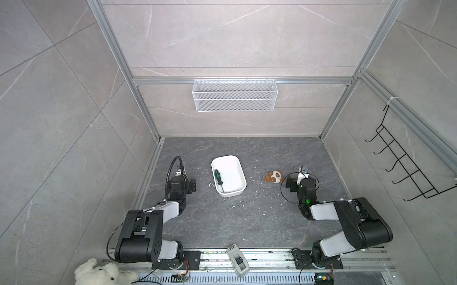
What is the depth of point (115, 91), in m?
0.833
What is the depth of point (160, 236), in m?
0.468
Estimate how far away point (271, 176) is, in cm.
99.5
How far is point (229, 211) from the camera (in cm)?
89.2
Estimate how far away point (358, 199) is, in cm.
51.7
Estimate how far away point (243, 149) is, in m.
1.156
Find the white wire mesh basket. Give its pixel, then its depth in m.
(207, 97), 0.900 m
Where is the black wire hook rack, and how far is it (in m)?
(383, 131), 0.778 m
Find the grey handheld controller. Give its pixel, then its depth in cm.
(237, 258), 72.0 cm
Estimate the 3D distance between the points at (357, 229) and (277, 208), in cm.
47.1
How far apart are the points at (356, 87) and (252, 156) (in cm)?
69.0
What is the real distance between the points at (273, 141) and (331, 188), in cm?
44.9
